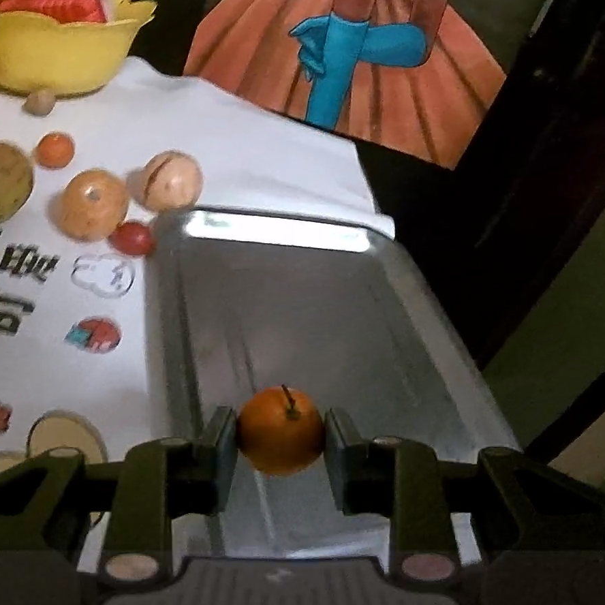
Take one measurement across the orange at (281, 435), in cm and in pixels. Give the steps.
True span ≈ 2.6 cm
Edges: (281, 385), (281, 475)
Span in pixels = 475 - 385 = 90 px
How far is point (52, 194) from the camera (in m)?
0.349
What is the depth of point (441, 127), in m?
0.949
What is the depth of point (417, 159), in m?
0.998
